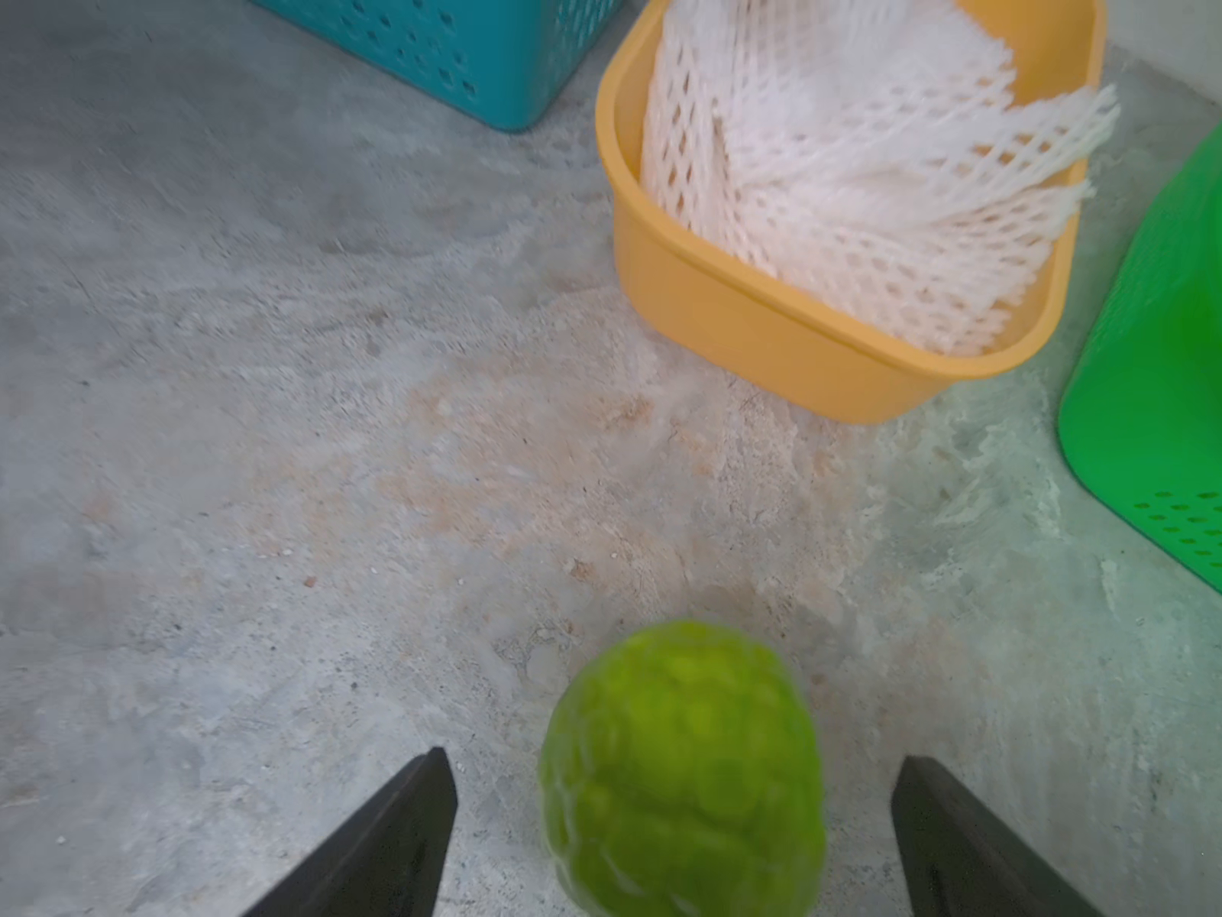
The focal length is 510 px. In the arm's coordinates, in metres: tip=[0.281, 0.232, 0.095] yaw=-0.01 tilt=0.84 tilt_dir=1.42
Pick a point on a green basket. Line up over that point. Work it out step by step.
Green basket: pixel (1210, 367)
Where the gripper would land: (635, 743)
Gap right in the picture ≈ 0.170 m
Gap up in the picture ≈ 0.104 m
Picture right, in the arm's axes = (cos(yaw), sin(yaw)) = (cos(-0.01), sin(-0.01)) = (1.000, -0.010)
Picture up, in the arm's axes = (-sin(yaw), cos(yaw)) = (0.010, 1.000)
Move = gap right × picture right + gap up × picture up = 0.170 × (1.000, -0.010) + 0.104 × (0.010, 1.000) = (0.171, 0.102) m
New position = tip + move = (0.281, 0.232) + (0.171, 0.102) = (0.452, 0.334) m
Distance to move = √(0.171² + 0.102²) = 0.199 m
Lined up before moving (within 0.02 m)? 0.199 ≥ 0.02, so no
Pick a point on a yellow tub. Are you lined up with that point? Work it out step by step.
Yellow tub: pixel (726, 310)
Where the gripper would land: (635, 743)
Gap right in the picture ≈ 0.022 m
Gap up in the picture ≈ 0.126 m
Picture right, in the arm's axes = (cos(yaw), sin(yaw)) = (cos(-0.01), sin(-0.01)) = (1.000, -0.010)
Picture up, in the arm's axes = (-sin(yaw), cos(yaw)) = (0.010, 1.000)
Move = gap right × picture right + gap up × picture up = 0.022 × (1.000, -0.010) + 0.126 × (0.010, 1.000) = (0.023, 0.126) m
New position = tip + move = (0.281, 0.232) + (0.023, 0.126) = (0.304, 0.358) m
Distance to move = √(0.023² + 0.126²) = 0.128 m
Lined up (within 0.02 m)? 0.128 ≥ 0.02, so no
